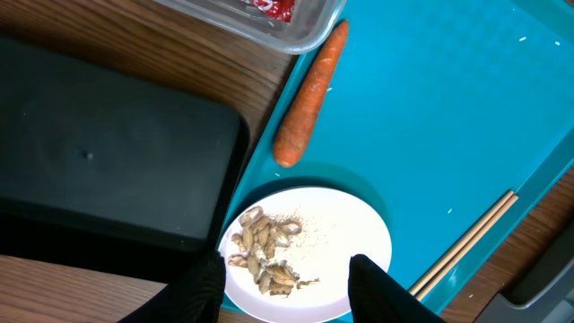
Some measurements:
### How far does the plate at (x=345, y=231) sit to either side of the jaws? Round it.
Roughly 6 cm to the right for the plate.

### Before grasping the teal tray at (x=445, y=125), should you move the gripper right? (yes/no)
yes

### Sideways, where's the carrot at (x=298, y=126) compared to the fingertips? Round it.
I'd say 1 cm to the right.

### Teleop check — nudging the hand 30 cm forward, would it still be short of the plate? (yes/no)
no

### How far ahead of your fingertips is the teal tray, counting only the way the gripper faces? Round it.
20 cm.

